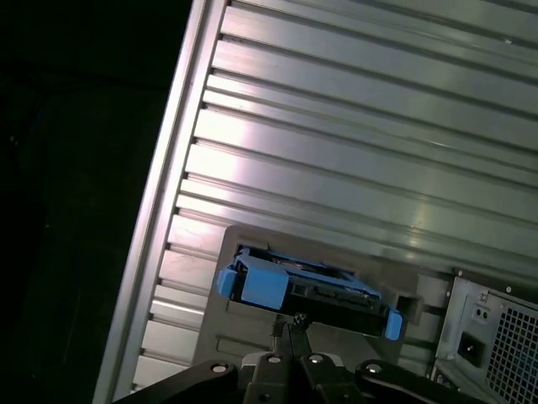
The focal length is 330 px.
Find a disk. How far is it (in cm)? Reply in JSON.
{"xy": [323, 294], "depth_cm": 21.3}
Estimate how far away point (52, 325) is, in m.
1.145
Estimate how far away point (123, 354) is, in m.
0.361
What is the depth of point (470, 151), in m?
0.370
